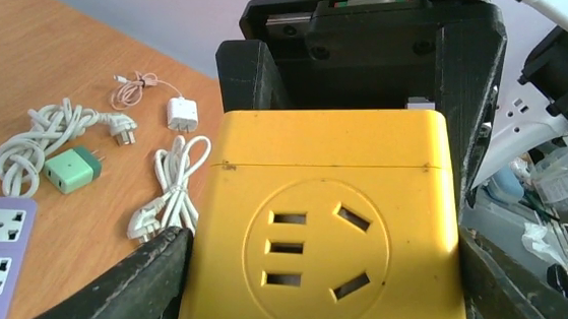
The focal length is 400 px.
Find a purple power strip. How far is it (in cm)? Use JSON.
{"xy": [13, 211], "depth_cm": 38.0}
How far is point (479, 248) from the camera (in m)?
0.077
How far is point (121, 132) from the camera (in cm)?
51.7
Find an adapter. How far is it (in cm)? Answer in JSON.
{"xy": [74, 168], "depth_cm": 44.7}
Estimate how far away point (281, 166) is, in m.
0.092
